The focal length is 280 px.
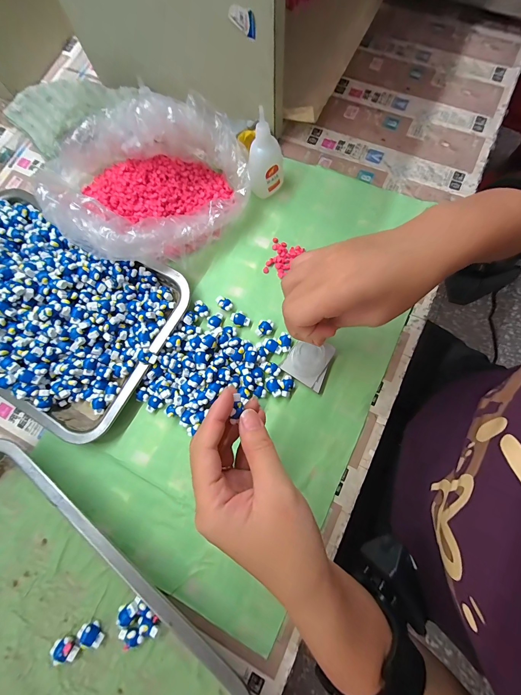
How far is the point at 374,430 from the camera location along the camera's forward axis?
28.5 cm

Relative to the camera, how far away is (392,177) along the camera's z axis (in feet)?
1.160

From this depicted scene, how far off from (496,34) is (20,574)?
866 millimetres

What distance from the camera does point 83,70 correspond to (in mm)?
432

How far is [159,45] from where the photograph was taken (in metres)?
0.328

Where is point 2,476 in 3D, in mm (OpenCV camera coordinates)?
(-272, 135, 294)

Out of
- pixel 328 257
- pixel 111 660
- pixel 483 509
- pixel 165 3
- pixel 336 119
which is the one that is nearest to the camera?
pixel 483 509

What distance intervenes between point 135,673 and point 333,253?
404 millimetres

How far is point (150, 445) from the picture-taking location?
0.973 feet

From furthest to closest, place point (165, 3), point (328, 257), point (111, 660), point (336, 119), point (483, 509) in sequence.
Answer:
point (336, 119) → point (165, 3) → point (111, 660) → point (328, 257) → point (483, 509)

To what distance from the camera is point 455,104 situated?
0.371 m

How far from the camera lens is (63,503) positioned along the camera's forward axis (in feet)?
0.826

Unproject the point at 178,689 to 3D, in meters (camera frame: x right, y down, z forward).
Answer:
(-0.073, 0.303, 0.247)

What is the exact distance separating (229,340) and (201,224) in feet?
0.445

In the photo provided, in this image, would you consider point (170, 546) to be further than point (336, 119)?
No

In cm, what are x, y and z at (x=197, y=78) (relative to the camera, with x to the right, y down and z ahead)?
(-7.8, -33.2, 34.5)

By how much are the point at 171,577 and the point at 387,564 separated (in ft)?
0.648

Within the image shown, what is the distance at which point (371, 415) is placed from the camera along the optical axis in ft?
0.947

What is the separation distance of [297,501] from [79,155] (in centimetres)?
44.9

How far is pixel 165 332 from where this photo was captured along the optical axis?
31.1 centimetres

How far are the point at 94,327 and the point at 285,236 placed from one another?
0.244 m

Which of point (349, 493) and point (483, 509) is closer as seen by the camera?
point (483, 509)

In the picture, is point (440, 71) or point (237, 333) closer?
point (237, 333)
